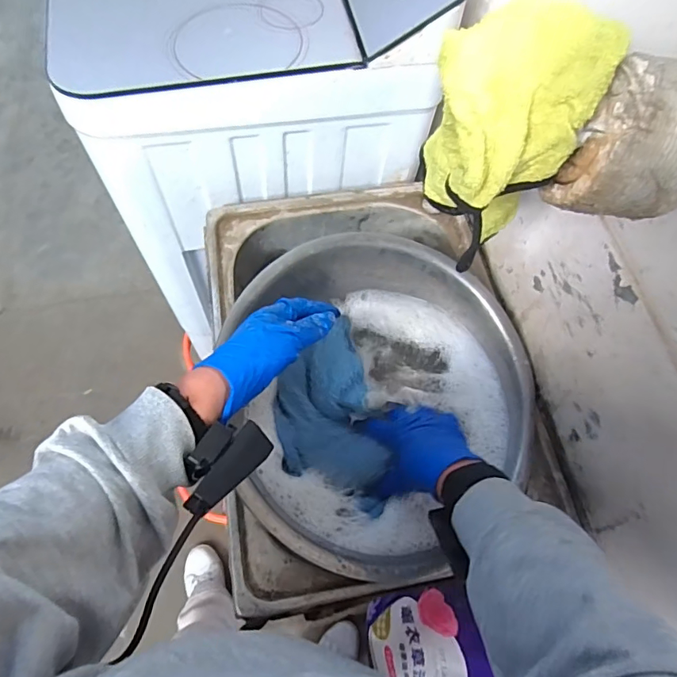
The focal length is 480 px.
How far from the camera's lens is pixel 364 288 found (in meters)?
0.645

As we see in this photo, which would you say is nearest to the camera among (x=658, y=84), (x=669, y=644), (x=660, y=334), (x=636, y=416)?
(x=669, y=644)

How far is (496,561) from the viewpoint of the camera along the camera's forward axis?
13.49 inches

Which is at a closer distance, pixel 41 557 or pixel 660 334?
pixel 41 557

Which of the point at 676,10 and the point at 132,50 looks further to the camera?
the point at 132,50

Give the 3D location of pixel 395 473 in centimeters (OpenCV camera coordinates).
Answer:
(6.4, 15.0, 53.5)

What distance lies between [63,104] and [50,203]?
47.63 inches

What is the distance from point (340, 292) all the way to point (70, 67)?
0.401m

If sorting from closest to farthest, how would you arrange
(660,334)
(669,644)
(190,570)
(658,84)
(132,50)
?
(669,644) → (658,84) → (660,334) → (132,50) → (190,570)

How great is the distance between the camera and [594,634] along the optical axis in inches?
10.44

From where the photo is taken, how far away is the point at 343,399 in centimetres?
58.0

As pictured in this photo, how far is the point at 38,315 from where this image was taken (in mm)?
1421

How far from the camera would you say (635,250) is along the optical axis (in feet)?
1.320

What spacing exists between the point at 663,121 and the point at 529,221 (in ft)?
0.861

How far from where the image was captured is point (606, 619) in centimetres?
27.1

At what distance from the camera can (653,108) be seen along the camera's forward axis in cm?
29.0

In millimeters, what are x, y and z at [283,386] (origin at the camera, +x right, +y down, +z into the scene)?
(-66, 58, 581)

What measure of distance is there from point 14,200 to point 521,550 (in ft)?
6.076

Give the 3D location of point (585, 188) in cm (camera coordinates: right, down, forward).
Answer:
(16.5, -10.0, 32.3)

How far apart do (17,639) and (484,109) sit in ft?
1.228

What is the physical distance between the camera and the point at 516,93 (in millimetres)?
284

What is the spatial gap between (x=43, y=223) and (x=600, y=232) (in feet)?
5.423

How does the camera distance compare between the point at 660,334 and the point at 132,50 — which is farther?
the point at 132,50
